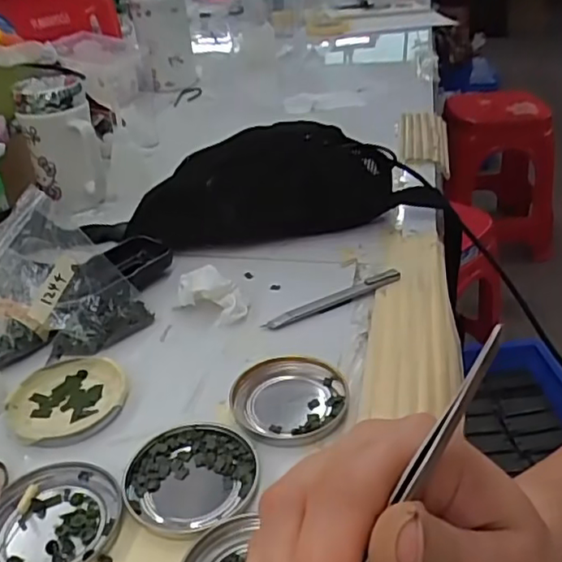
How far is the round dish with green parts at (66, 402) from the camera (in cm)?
42.4
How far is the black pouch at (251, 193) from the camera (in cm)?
62.8
